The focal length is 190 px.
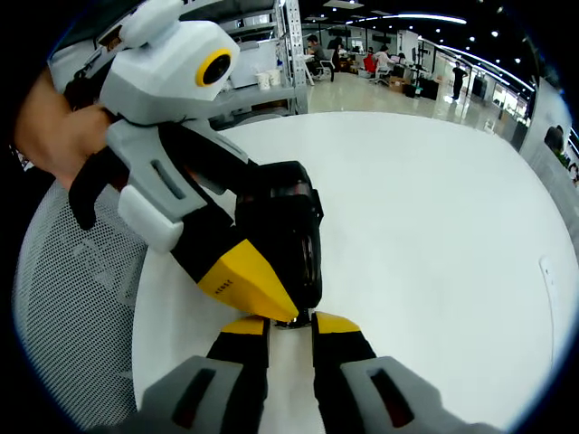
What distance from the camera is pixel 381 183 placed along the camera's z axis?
0.21 m

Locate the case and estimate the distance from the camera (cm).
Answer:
(286, 217), 9.8 cm

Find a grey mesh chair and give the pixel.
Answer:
(73, 316)

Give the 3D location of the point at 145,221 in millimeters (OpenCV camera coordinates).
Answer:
(-60, -1, 61)

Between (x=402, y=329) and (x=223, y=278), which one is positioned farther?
(x=402, y=329)

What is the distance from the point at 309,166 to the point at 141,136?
0.21 metres

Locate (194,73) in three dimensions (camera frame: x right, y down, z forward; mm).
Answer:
(-49, -75, 63)

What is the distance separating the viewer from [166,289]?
6.13 inches

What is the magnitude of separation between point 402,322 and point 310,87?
402.8 cm

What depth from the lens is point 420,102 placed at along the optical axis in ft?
8.26

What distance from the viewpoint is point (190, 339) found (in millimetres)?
126

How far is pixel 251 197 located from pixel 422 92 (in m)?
4.69

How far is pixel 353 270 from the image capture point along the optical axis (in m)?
0.15

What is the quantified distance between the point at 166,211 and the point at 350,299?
139 mm

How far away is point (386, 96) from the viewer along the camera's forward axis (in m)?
2.61

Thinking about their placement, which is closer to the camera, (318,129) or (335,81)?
(318,129)

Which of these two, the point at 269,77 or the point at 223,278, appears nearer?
the point at 223,278

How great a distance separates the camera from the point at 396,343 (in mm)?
110

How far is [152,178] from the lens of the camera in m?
0.07
